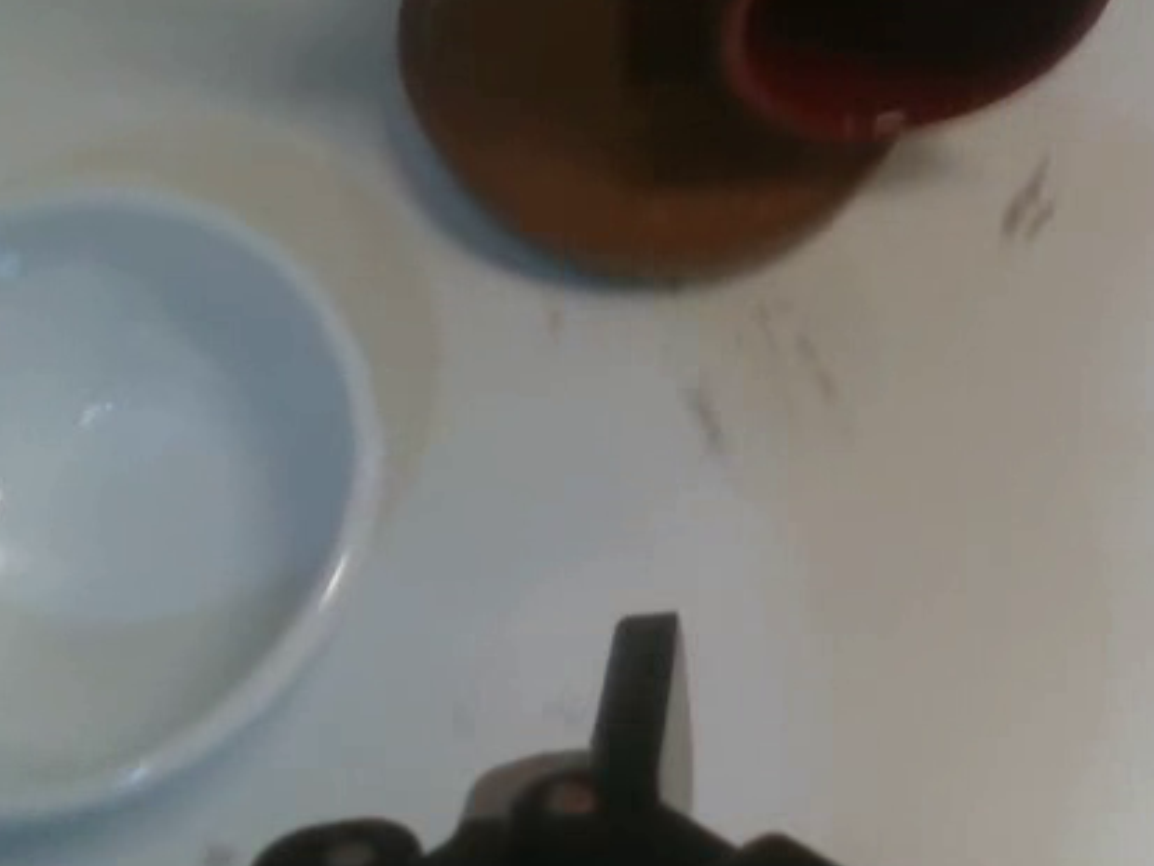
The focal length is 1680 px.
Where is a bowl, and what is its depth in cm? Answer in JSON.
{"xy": [113, 420], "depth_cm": 42.3}
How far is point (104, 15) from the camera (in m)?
0.48
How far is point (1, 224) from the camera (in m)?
0.40
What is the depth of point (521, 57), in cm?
46.2
